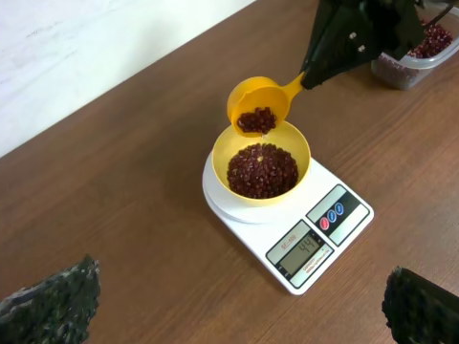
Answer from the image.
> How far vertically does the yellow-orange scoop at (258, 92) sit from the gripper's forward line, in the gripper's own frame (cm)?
up 0.9
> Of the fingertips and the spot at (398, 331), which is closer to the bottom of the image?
the spot at (398, 331)
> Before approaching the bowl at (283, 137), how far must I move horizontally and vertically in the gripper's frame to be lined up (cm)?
right 4.7, then down 6.7
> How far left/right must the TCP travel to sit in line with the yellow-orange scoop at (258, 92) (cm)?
right 1.1
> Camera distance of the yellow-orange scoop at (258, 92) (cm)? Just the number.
30.3
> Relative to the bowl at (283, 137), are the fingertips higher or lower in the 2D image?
lower
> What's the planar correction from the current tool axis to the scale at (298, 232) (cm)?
right 6.4, then down 16.7
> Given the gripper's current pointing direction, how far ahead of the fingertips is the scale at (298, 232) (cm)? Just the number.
24.7
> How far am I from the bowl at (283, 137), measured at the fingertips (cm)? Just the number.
33.0
